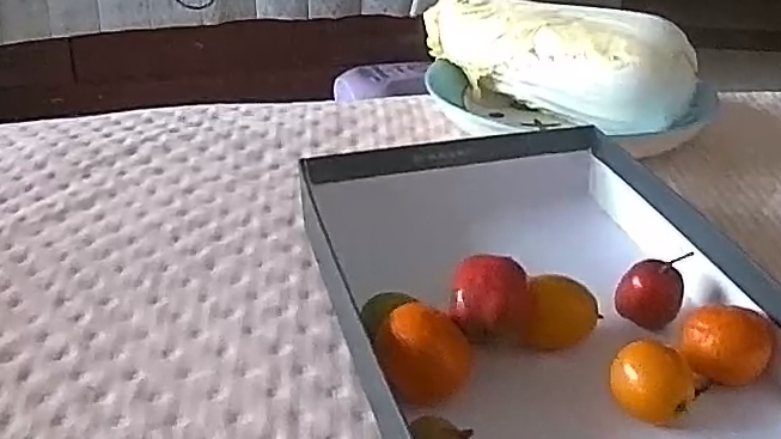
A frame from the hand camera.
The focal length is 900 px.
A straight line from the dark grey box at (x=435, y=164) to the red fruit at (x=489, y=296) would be 15.2 cm long.
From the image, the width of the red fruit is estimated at 3.1 cm.
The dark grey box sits 49.6 cm from the camera.
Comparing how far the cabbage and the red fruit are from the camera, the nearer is the red fruit.
